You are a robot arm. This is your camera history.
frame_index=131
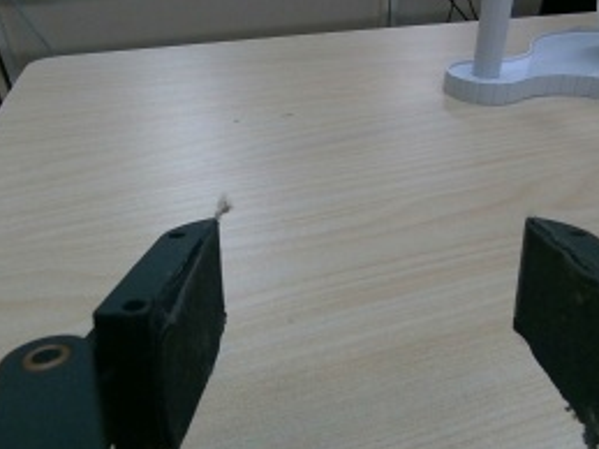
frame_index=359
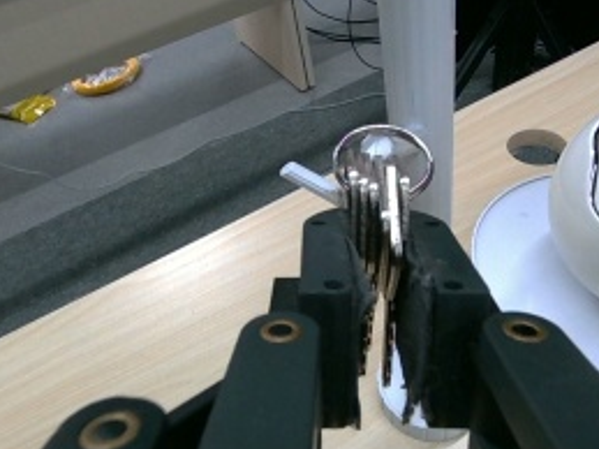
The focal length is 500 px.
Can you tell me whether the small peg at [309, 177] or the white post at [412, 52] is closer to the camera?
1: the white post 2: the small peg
1
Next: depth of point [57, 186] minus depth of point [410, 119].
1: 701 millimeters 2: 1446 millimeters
2
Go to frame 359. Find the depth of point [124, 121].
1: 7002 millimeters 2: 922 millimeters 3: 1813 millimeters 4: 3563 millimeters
3
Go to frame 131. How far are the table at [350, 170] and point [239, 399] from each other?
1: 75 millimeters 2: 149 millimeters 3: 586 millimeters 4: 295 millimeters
2
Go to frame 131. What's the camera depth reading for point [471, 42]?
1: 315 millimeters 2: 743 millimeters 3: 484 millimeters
3
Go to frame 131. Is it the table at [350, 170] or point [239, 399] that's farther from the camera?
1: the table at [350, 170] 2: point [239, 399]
1
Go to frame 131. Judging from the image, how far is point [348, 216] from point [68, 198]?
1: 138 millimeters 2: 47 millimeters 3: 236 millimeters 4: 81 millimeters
1
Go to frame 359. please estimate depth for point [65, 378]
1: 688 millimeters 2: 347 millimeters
2
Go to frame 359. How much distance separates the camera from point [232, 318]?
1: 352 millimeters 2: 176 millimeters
1
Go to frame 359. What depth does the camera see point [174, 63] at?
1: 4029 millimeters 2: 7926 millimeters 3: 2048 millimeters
3
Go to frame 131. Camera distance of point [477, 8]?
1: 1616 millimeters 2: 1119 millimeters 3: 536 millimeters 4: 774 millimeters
1
